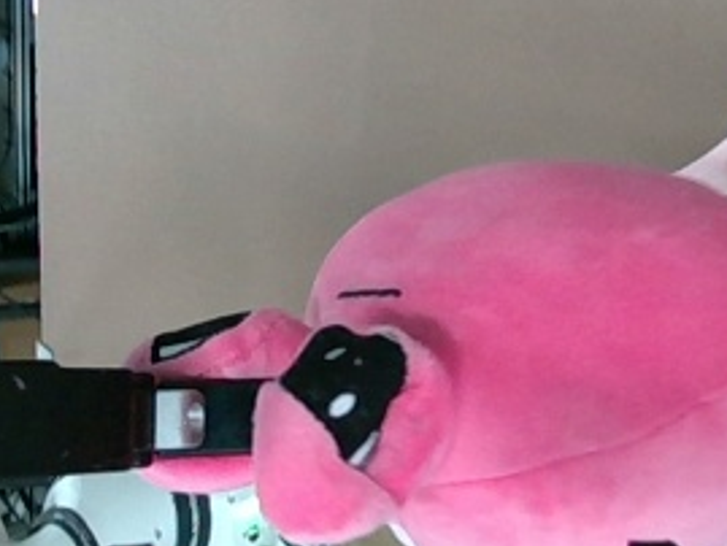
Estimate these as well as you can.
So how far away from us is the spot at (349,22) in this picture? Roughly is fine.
0.96 meters

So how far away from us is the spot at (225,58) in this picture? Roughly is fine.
1.14 meters

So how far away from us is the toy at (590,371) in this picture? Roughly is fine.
0.25 meters

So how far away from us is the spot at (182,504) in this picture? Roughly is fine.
1.06 meters

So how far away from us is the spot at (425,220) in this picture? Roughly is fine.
0.28 meters

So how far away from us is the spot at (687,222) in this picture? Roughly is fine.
0.27 meters

